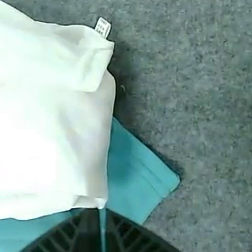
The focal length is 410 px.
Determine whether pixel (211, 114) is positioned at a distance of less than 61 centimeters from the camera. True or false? true
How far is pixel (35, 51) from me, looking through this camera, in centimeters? 22.4 centimeters
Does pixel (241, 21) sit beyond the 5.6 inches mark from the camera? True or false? true
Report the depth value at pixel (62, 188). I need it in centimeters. 20.7 centimeters
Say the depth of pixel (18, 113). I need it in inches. 8.4 inches
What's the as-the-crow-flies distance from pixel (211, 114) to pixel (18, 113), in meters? 0.126 meters
